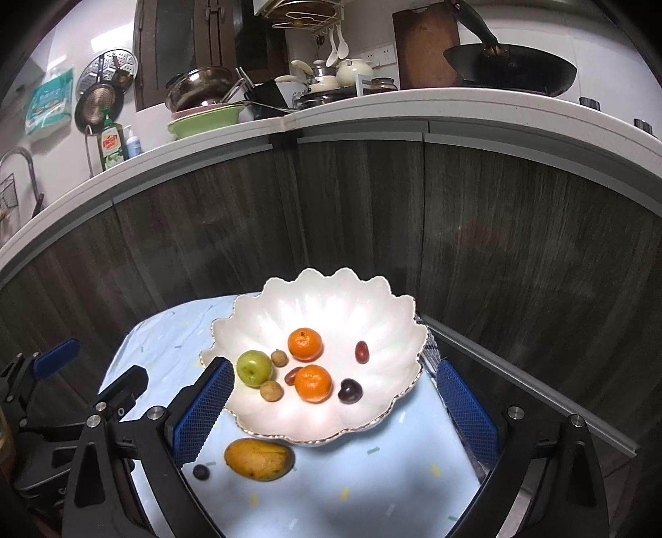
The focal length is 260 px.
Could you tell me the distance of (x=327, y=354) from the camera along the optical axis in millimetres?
353

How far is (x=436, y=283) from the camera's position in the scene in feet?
1.346

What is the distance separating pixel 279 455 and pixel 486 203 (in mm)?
383

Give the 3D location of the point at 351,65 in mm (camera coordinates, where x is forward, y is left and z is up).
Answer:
(731, -63, 870)

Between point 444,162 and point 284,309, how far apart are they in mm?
332

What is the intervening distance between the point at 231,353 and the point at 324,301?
6.64 inches

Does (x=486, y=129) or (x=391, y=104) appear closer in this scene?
(x=486, y=129)

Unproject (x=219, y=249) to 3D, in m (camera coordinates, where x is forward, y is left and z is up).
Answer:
(0.570, 0.280, 0.086)

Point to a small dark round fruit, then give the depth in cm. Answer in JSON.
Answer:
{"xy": [201, 471], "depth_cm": 20.5}

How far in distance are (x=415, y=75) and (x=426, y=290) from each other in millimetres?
822

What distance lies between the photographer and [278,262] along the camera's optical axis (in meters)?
0.698

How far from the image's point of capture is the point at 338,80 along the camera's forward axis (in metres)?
0.809

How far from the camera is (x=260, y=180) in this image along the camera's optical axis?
0.567 metres

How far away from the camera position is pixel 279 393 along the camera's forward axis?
29.1 centimetres

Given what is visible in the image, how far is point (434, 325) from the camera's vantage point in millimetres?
456

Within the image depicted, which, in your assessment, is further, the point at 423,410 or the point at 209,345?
the point at 209,345

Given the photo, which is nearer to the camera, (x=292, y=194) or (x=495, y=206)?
(x=495, y=206)

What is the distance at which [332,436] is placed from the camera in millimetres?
199

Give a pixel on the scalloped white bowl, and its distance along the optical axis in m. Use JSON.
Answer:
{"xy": [331, 302], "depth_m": 0.412}
